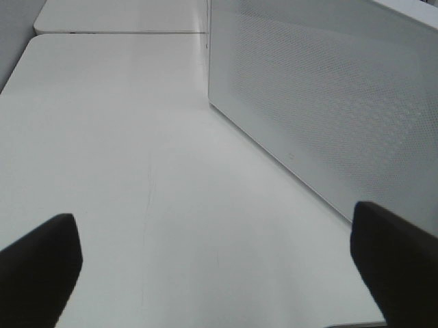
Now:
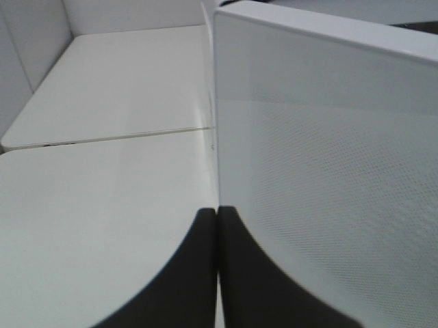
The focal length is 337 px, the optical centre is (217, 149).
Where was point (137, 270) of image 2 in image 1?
[148, 121]
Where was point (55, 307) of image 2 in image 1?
[93, 135]
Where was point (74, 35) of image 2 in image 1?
out of view
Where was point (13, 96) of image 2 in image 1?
out of view
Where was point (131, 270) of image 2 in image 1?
[143, 120]
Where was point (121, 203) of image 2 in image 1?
[135, 80]
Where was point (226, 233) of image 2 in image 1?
on the gripper
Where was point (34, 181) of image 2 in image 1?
[66, 58]
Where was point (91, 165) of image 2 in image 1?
[109, 51]
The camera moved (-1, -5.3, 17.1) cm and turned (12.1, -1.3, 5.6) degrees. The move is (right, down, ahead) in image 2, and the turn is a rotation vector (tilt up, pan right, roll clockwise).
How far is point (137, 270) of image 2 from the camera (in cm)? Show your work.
Match in image 1: (148, 121)
Lens distortion: small
Without the rotation = (148, 121) rotated by (-12.1, 1.3, -5.6) degrees = (157, 199)
Parallax in y = 199 - 270 = -71 px
Pixels from centre = 199 - 149 = 50 px
Depth = (focal length · move down - pixels from centre · move ahead) / parallax = (337 · (-5.3) - 50 · 17.1) / (-71) = (-1786.1 - 855) / (-71) = -2641.1 / (-71) = 37.2 cm
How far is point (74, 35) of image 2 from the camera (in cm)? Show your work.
Match in image 1: out of view, so can't triangulate
Depth by eye ≈ 108.9 cm
